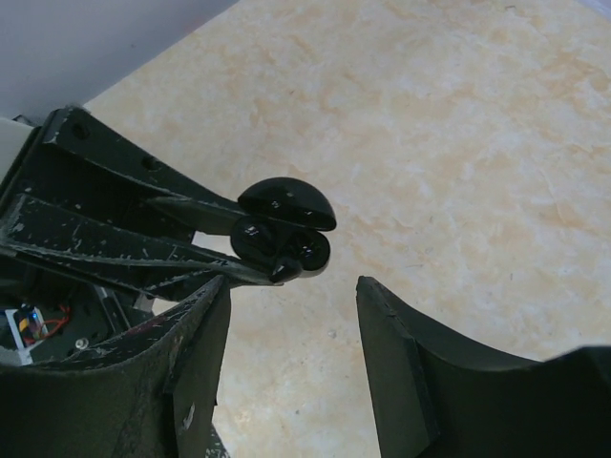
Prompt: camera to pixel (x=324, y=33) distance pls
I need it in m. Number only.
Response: 0.557

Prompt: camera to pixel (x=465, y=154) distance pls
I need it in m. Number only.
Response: 0.462

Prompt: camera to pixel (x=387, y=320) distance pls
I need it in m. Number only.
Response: 0.100

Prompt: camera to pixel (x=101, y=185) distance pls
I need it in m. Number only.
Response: 0.187

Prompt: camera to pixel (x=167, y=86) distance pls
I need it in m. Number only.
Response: 0.573

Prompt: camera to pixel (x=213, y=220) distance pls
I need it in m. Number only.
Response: 0.202

